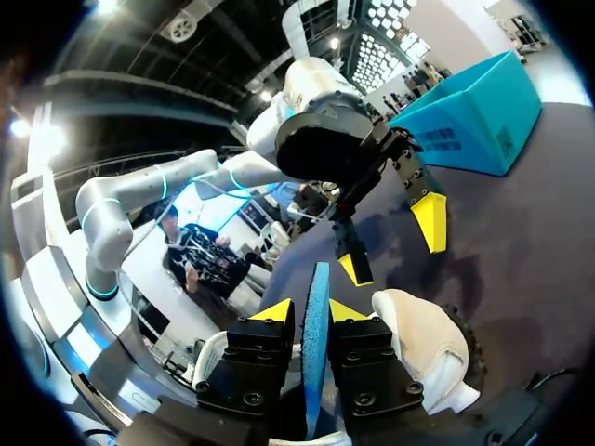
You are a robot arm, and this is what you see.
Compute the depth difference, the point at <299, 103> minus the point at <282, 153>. 0.058m
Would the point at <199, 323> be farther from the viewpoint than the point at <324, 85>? yes
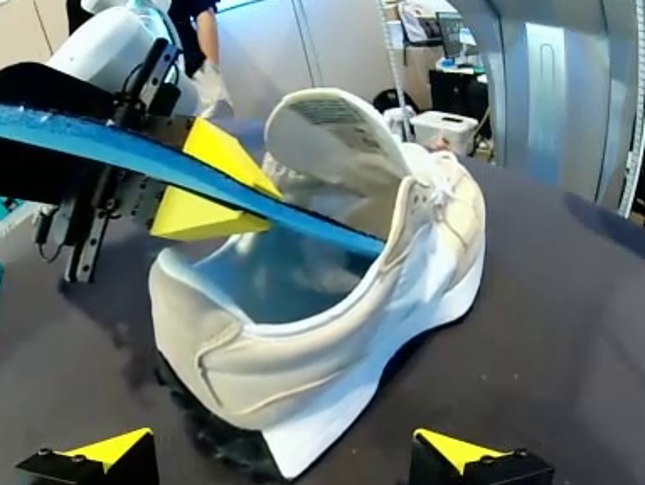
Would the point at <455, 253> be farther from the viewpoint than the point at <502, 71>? no
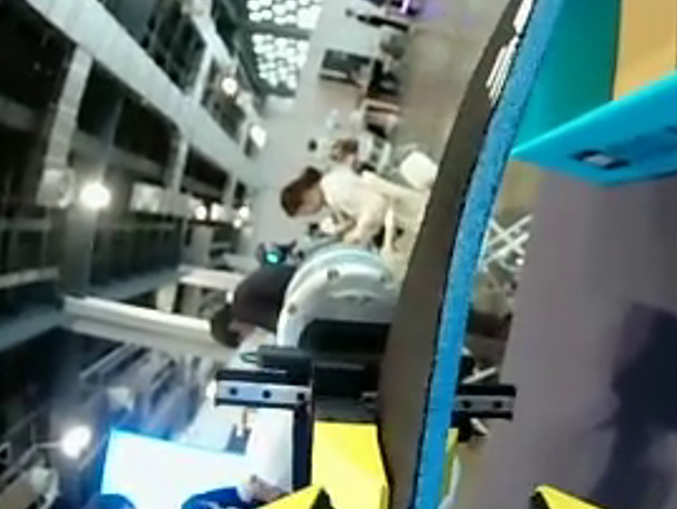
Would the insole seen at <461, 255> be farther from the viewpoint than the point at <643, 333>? no
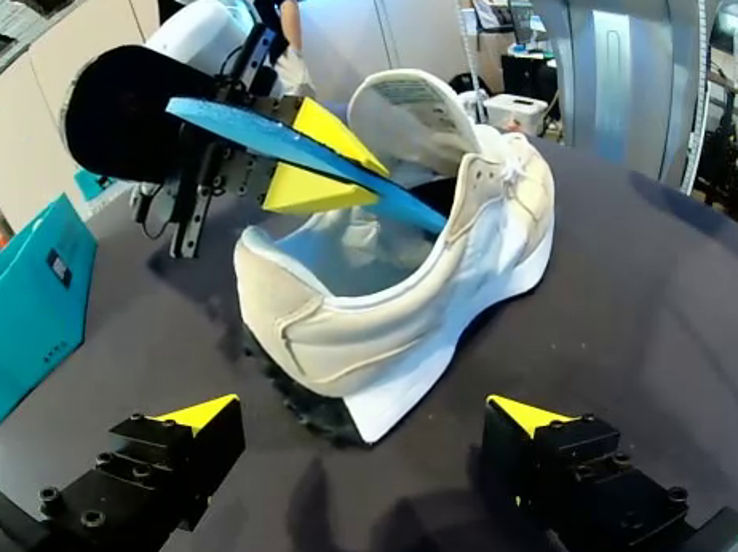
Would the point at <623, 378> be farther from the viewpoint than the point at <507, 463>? yes
